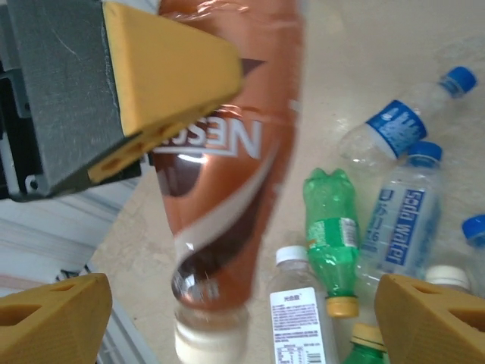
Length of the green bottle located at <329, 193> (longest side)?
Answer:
around 0.151 m
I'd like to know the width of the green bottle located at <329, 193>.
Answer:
Probably around 0.049 m.
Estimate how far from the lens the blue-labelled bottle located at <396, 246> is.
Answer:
Maybe 0.271 m.
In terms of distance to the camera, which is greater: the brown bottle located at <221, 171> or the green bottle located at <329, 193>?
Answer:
The green bottle is the farther one.
